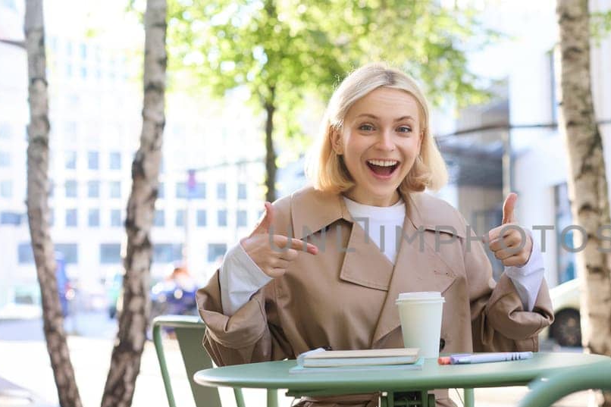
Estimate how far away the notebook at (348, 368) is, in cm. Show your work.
Endpoints: (290, 369), (423, 365)
Actual span ≈ 24.4 cm
Apparent span = √((423 - 290)² + (369 - 365)²) = 133 px
Focal length ≈ 1170 px
Depth = focal length · actual span / apparent span = 1170 · 24.4 / 133 = 214.6 cm
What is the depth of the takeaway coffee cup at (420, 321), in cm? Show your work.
Endpoints: (422, 291), (423, 358)
Actual span ≈ 14.0 cm
Apparent span = √((423 - 422)² + (358 - 291)²) = 67 px
Depth = focal length · actual span / apparent span = 1170 · 14.0 / 67 = 244.5 cm
